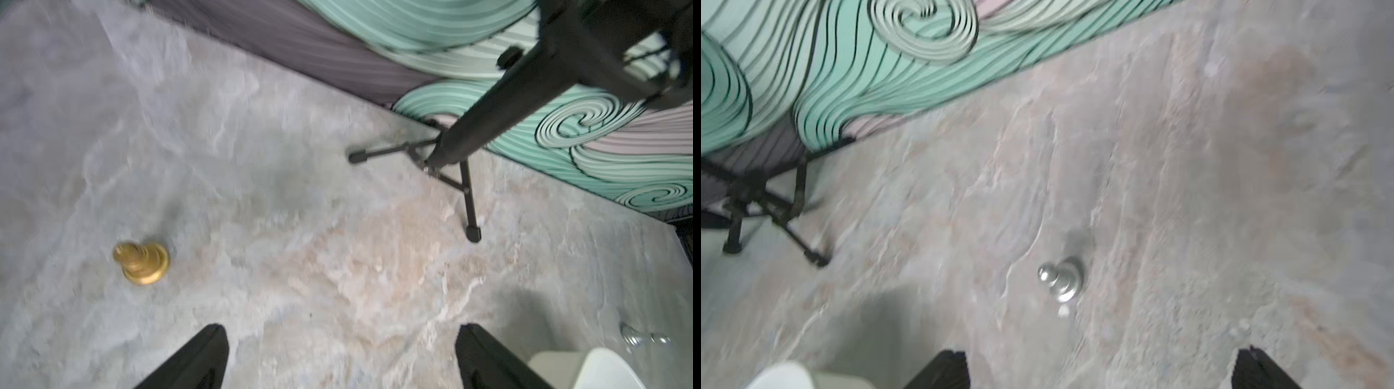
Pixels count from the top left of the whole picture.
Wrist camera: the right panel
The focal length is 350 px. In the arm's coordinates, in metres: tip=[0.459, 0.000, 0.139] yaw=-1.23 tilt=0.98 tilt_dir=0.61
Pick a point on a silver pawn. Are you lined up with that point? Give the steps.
Silver pawn: at (1061, 279)
Where the gripper would land, going straight down: (1182, 363)
Error right in the image ≈ -0.077 m
Error up in the image ≈ 0.049 m
Image right, in the arm's axes = (cos(yaw), sin(yaw)) = (cos(-1.23), sin(-1.23)) = (0.334, -0.942)
Image up, in the arm's axes = (-sin(yaw), cos(yaw)) = (0.942, 0.334)
Move = error right × image right + error up × image up = -0.077 × (0.334, -0.942) + 0.049 × (0.942, 0.334) = (0.020, 0.089) m
Target = tip + move = (0.459, 0.000) + (0.020, 0.089) = (0.479, 0.089) m
Length of the move = √(0.020² + 0.089²) = 0.091 m
Lined up (within 0.02 m)? 0.091 ≥ 0.02, so no
